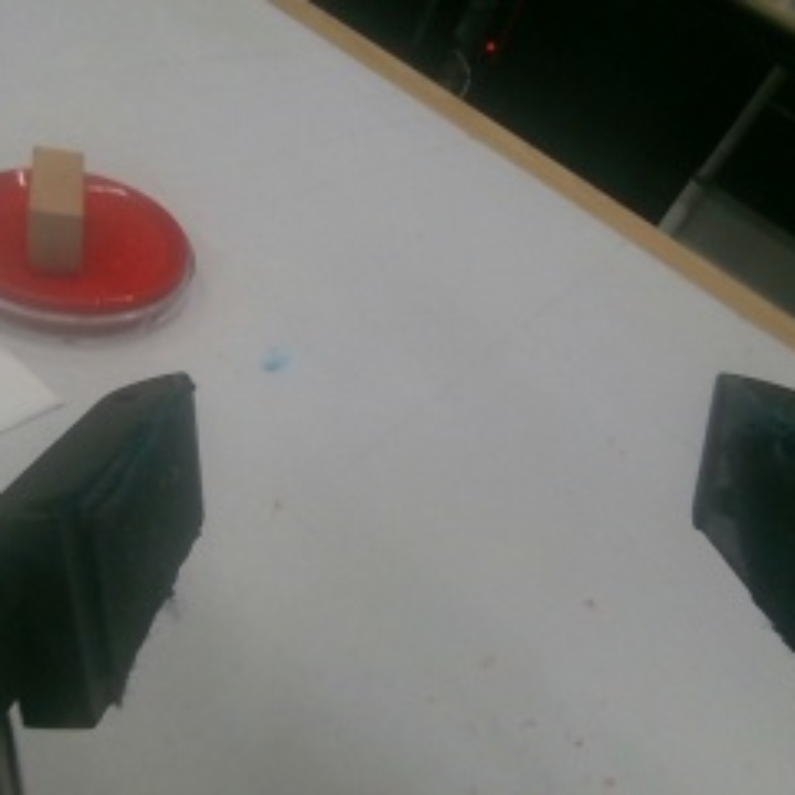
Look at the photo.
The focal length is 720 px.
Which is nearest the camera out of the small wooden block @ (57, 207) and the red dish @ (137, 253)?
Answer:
The small wooden block
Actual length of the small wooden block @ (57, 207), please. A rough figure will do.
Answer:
4 cm
